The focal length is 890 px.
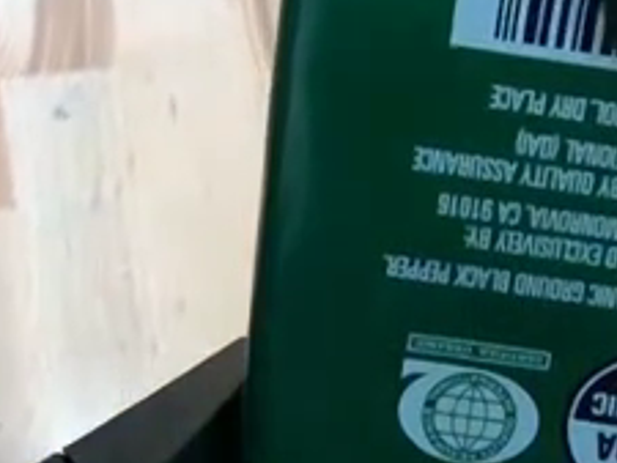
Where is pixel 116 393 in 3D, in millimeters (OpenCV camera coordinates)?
(-65, 57, 327)

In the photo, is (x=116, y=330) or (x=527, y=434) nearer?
(x=527, y=434)

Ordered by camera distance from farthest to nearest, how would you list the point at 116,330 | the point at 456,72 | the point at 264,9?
the point at 264,9, the point at 116,330, the point at 456,72

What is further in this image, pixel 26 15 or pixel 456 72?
pixel 26 15

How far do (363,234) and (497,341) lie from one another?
0.048 ft

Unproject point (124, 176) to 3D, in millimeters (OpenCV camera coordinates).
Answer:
(-66, -20, 343)

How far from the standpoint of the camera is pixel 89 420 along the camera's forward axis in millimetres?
324

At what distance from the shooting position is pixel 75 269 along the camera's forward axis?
334mm

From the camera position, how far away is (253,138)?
1.146 ft

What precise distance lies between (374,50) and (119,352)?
0.27 meters

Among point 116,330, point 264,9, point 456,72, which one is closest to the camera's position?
point 456,72

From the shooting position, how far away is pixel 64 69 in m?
0.35

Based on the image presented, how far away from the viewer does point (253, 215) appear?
1.125 ft

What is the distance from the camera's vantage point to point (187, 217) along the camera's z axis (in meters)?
0.34

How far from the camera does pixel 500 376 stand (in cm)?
7.6

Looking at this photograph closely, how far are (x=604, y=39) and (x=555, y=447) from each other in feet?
0.12

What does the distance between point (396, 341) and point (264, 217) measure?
1.6cm

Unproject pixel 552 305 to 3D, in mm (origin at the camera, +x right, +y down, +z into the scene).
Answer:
(21, 6, 74)

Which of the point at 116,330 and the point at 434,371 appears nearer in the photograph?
the point at 434,371

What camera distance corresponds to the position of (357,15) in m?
0.07

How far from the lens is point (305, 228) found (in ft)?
0.25
